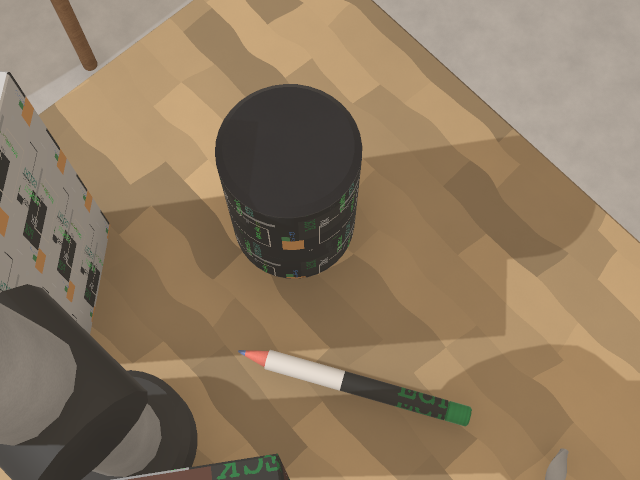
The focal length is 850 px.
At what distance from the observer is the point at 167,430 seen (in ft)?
1.472

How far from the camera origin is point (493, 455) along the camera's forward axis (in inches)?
18.84

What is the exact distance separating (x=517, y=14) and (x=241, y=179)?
1.400m

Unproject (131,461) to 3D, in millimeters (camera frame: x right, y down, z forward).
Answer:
(-91, 107, 411)

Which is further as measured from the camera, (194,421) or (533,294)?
(533,294)

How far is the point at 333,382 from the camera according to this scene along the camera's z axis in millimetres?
482

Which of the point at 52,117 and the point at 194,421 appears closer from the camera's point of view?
the point at 194,421

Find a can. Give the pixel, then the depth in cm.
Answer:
[290, 178], 41.6 cm

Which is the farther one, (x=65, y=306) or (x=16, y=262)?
(x=65, y=306)

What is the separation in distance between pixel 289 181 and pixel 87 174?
0.590ft

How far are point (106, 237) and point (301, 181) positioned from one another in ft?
0.528

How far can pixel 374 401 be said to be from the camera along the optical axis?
48.9 cm

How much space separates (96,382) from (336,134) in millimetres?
185

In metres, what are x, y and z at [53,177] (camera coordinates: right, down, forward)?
(-0.131, -0.031, 0.416)

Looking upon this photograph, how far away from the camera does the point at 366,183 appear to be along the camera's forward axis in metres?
0.534

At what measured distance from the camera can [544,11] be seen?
5.524 ft

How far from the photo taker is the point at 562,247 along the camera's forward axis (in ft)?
1.707

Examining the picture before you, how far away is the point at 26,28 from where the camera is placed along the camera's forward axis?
1.669 meters
